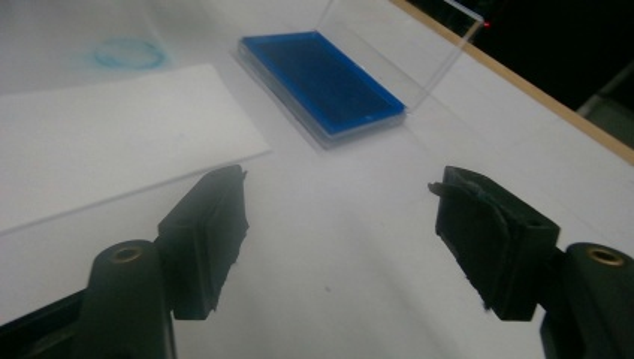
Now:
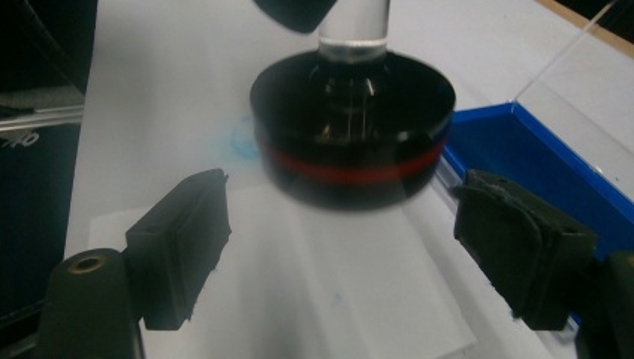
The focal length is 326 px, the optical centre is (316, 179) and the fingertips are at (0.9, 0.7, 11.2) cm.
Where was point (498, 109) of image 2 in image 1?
[303, 35]
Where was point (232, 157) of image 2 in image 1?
[98, 67]
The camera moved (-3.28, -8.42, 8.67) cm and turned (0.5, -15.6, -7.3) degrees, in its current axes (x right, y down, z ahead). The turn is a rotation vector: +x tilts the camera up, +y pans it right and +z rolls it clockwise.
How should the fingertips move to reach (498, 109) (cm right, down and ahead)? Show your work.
Same point in image 1: (303, 35)
Lens distortion: small
With the camera's turn undone = (303, 35) rotated by (-0.5, 15.6, 7.3) degrees = (412, 39)
Shift in x = 412 - 498 = -86 px
Pixels from centre = 412 - 316 = 96 px
Depth = (focal length * move right - pixels from centre * move ahead) / shift = (326 * (-3.28) - 96 * 8.67) / (-86) = (-1069.28 - 832.32) / (-86) = -1901.6 / (-86) = 22.1 cm
Right of the camera ~ 12.5 cm
Down from the camera ~ -4.7 cm
From the fingertips = (right, down, depth) - fingertips = (12.5, -4.7, 22.1) - (0.9, 0.7, 11.2) = (11.6, -5.4, 10.9) cm
Between the fingers? no
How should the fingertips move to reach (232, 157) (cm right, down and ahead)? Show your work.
Same point in image 1: (98, 67)
Lens distortion: small
With the camera's turn undone = (98, 67) rotated by (-0.5, 15.6, 7.3) degrees = (222, 65)
Shift in y = 65 - 157 = -92 px
Pixels from centre = 65 - 179 = -114 px
Depth = (focal length * move down - pixels from centre * move ahead) / shift = (326 * (-8.42) - (-114) * 8.67) / (-92) = (-2744.92 - (-988.38)) / (-92) = -1756.54 / (-92) = 19.1 cm
Right of the camera = (x - centre x) * depth / focal length = (232 - 316) * 19.1 / 326 = -4.9 cm
Down from the camera = (y - centre y) * depth / focal length = (157 - 179) * 19.1 / 326 = -1.3 cm
From the fingertips = (right, down, depth) - fingertips = (-4.9, -1.3, 19.1) - (0.9, 0.7, 11.2) = (-5.8, -2.0, 7.9) cm
Between the fingers? no
